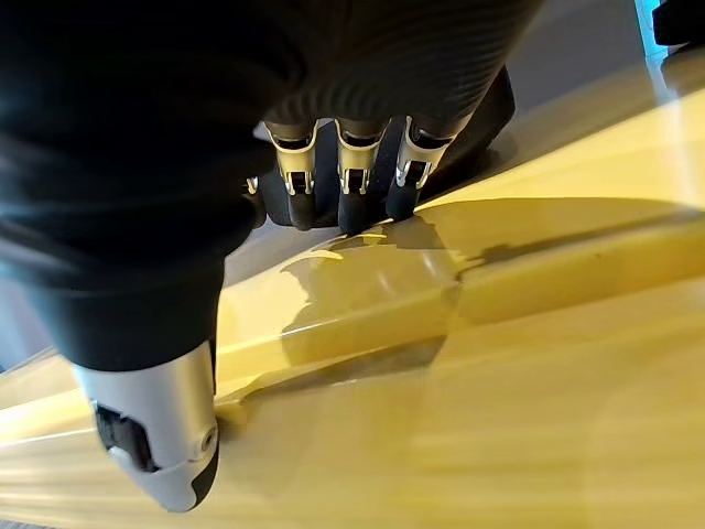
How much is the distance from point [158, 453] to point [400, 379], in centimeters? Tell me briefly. Around 6.3 cm, point to point.
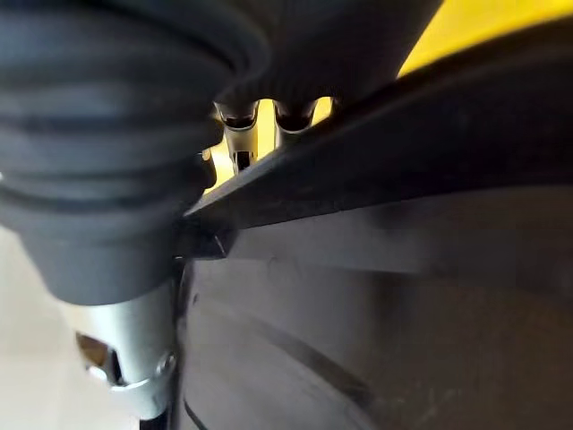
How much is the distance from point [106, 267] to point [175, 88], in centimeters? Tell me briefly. Around 6.0 cm, point to point.
